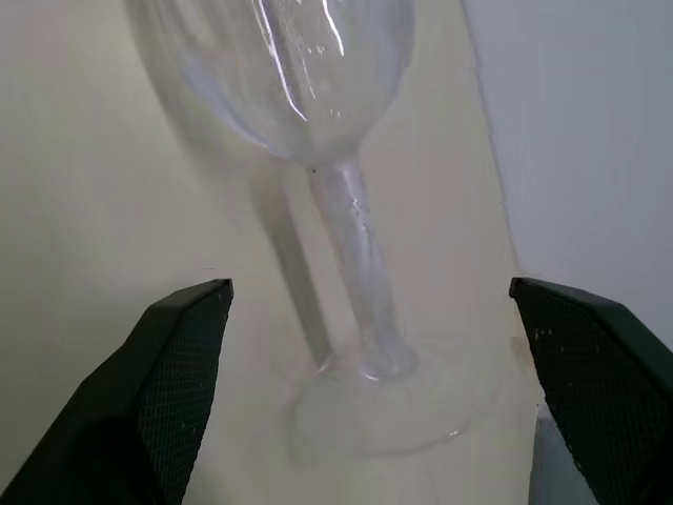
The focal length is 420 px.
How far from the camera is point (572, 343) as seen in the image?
77 millimetres

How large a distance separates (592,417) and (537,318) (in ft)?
0.07

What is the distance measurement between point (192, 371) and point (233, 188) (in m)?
0.07

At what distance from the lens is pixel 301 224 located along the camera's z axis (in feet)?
0.53

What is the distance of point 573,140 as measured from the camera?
0.48 m

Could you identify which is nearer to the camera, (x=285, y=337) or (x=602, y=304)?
(x=602, y=304)

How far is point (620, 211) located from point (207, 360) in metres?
0.55

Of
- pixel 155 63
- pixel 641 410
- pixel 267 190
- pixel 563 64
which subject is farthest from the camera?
pixel 563 64

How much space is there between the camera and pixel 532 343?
9.3cm

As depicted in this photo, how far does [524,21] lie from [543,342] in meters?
0.49

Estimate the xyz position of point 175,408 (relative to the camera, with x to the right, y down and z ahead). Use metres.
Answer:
(-0.026, 0.026, 0.069)

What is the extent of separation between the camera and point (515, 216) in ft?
1.77

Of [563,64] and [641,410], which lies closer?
[641,410]

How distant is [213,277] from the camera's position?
12.5cm

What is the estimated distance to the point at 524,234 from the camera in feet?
1.78

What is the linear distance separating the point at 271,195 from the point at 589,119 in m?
0.46

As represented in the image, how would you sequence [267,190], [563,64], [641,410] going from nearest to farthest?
1. [641,410]
2. [267,190]
3. [563,64]

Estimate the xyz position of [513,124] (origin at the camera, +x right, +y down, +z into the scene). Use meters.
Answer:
(0.221, -0.158, 0.501)

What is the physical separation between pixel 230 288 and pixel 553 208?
1.694 ft

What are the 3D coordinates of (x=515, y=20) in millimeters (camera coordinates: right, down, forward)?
(207, -264, 462)

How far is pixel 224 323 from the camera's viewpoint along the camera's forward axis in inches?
3.86

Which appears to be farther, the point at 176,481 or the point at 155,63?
the point at 155,63

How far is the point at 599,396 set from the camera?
70 mm
